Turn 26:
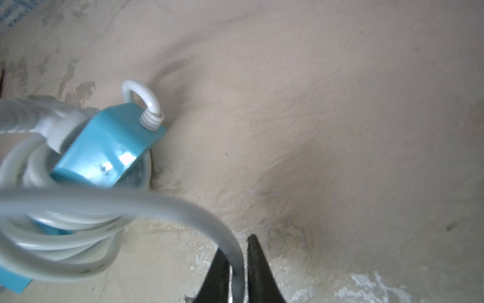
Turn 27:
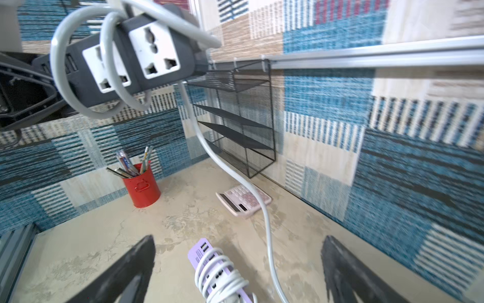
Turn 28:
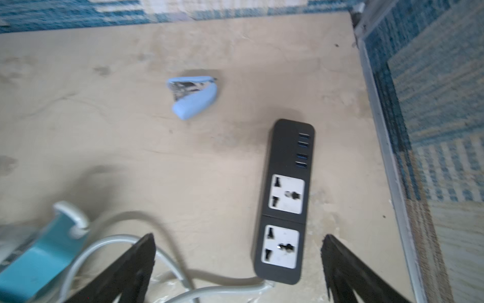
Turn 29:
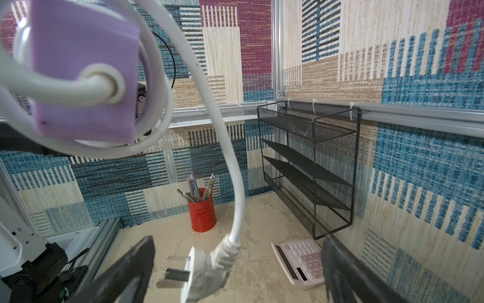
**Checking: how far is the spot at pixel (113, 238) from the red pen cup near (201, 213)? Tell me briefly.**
Roughly 355 millimetres in a straight line.

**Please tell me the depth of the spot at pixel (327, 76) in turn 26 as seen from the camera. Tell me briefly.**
Roughly 121 millimetres.

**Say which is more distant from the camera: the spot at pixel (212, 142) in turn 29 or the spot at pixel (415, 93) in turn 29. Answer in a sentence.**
That would be the spot at pixel (212, 142) in turn 29.

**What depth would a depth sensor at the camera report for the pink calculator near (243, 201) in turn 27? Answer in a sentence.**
It's about 536 millimetres away.

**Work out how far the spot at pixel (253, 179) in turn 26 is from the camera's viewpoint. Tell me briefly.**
Roughly 130 millimetres from the viewpoint.

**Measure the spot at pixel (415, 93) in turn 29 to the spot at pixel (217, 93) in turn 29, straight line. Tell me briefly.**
Somewhere around 576 millimetres.

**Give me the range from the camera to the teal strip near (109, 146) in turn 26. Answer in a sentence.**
It's roughly 103 millimetres from the lens.

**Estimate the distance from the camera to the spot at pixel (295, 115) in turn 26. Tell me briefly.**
125 millimetres from the camera.

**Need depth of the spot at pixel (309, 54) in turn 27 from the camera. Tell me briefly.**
Roughly 362 millimetres from the viewpoint.

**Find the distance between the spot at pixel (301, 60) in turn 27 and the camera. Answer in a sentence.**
The camera is 387 millimetres from the spot at pixel (301, 60) in turn 27.

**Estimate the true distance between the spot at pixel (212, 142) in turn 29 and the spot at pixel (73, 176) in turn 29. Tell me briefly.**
~534 millimetres

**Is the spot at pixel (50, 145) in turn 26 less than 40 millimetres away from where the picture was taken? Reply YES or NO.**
NO

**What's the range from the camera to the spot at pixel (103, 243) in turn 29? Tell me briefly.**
About 598 millimetres from the camera.

